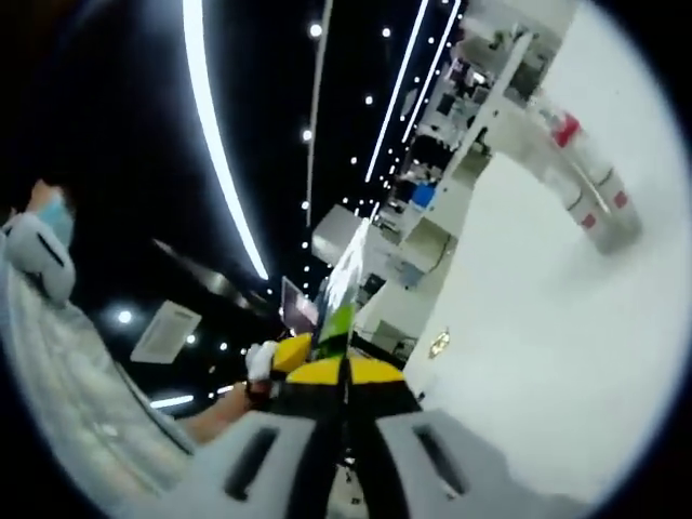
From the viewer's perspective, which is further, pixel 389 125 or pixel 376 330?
pixel 389 125

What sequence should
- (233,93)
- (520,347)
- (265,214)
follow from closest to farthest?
(520,347), (233,93), (265,214)

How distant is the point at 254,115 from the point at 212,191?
103.1 cm

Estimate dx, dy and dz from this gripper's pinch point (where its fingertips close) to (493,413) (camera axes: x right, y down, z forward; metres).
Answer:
(0.165, 0.131, 0.052)

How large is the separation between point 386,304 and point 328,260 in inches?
135.54

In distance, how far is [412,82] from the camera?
14.353 feet

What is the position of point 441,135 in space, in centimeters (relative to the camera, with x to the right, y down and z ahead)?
(231.5, -297.3, 459.3)

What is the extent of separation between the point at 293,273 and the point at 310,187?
2.384m

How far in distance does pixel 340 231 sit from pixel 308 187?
4.552 ft

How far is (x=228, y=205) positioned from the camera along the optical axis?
212.4 centimetres

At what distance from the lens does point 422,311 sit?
2070 mm

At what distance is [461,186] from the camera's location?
7.486 feet

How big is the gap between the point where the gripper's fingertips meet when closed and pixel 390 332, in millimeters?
2052

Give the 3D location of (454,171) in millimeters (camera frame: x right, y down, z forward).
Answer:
(1283, -1027, 2336)

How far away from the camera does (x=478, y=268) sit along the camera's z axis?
477 mm

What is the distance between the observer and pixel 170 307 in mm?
1907

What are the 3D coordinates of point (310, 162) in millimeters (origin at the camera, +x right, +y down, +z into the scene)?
(-559, -1503, 3335)

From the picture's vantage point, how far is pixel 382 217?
5586 mm

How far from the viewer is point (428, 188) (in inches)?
113.29

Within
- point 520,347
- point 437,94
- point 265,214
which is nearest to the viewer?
point 520,347

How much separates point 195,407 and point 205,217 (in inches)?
192.47

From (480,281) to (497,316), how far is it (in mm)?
142

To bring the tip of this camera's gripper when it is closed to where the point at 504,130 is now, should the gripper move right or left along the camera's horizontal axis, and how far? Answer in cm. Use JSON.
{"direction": "right", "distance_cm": 14.8}

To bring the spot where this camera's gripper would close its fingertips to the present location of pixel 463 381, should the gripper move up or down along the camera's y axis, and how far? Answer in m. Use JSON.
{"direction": "down", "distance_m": 0.139}

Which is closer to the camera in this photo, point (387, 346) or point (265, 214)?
point (387, 346)

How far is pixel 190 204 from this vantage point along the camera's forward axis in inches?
80.70

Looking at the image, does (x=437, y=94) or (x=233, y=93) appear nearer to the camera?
(x=233, y=93)
